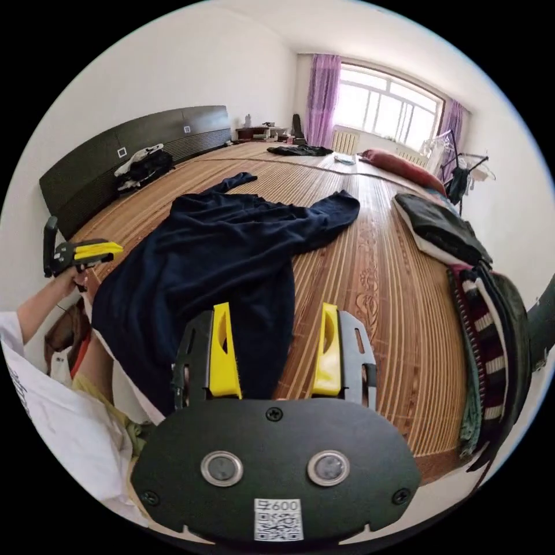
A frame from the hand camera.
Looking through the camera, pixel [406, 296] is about 25.7 centimetres away.
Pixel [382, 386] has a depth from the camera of 16.7 centimetres.
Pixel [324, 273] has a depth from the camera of 31.5 centimetres.
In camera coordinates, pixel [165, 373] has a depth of 19.0 centimetres.
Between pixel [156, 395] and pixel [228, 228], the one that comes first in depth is pixel [156, 395].
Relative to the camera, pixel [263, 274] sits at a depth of 30.0 centimetres.
